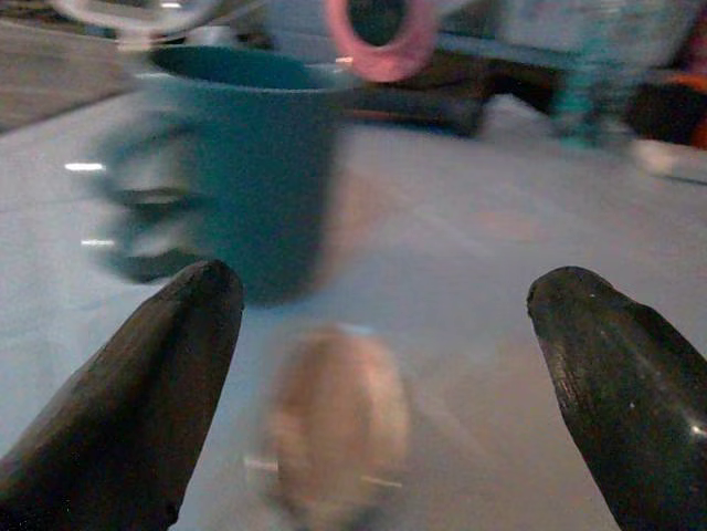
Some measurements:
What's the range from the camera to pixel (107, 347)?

2.6 in.

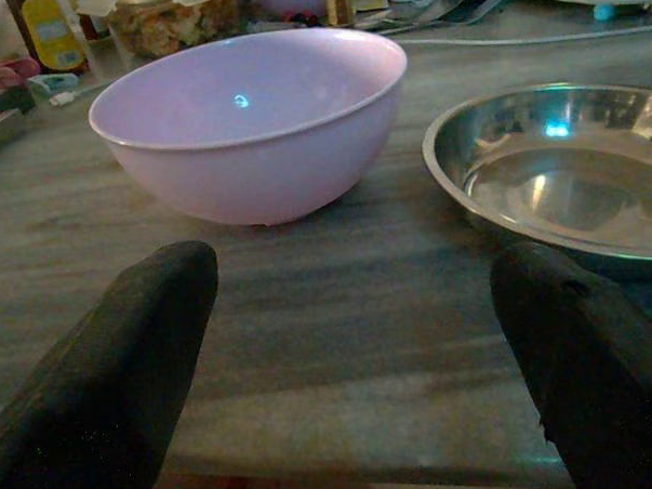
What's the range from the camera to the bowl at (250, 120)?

10.1 in.

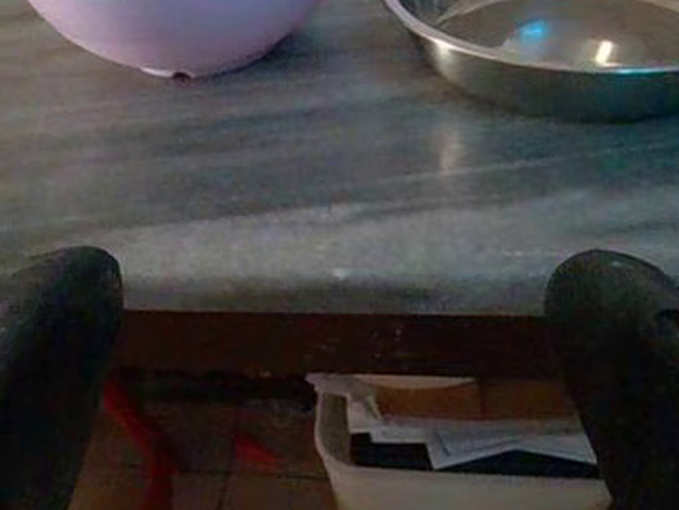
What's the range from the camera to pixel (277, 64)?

10.6 in.

